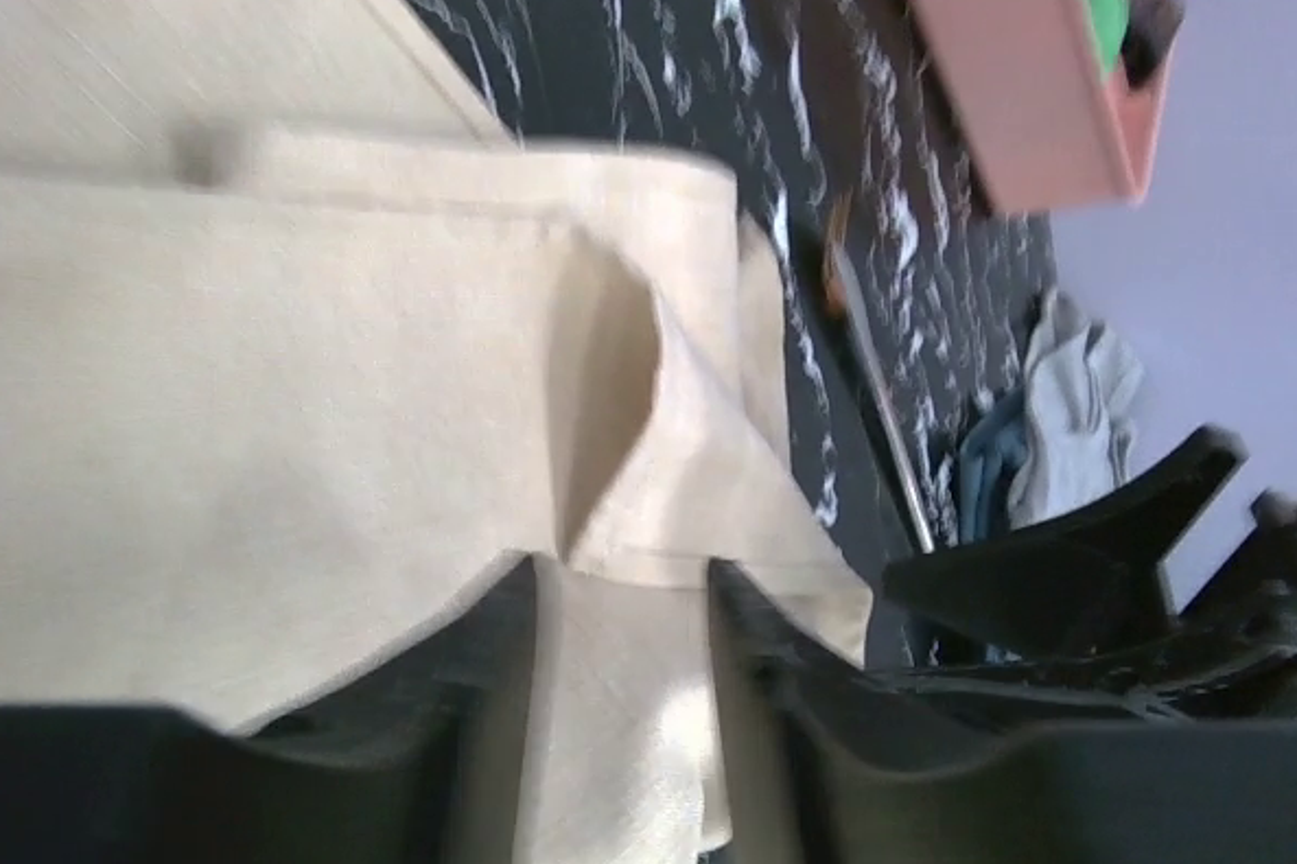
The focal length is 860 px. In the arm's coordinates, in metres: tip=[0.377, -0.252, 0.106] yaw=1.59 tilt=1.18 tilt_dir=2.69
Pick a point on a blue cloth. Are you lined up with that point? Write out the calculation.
Blue cloth: pixel (994, 451)
Going straight down, the gripper lands at: (350, 565)
Error right in the image ≈ 0.389 m
Error up in the image ≈ 0.066 m
Image right, in the arm's axes = (cos(yaw), sin(yaw)) = (cos(1.59), sin(1.59)) = (-0.019, 1.000)
Image up, in the arm's axes = (-sin(yaw), cos(yaw)) = (-1.000, -0.019)
Move = error right · image right + error up · image up = 0.389 · (-0.019, 1.000) + 0.066 · (-1.000, -0.019) = (-0.073, 0.388) m
Goal = tip + move = (0.377, -0.252) + (-0.073, 0.388) = (0.304, 0.136) m
Length of the move = √((-0.073)² + 0.388²) = 0.395 m
Lined up (within 0.02 m)? 0.395 ≥ 0.02, so no
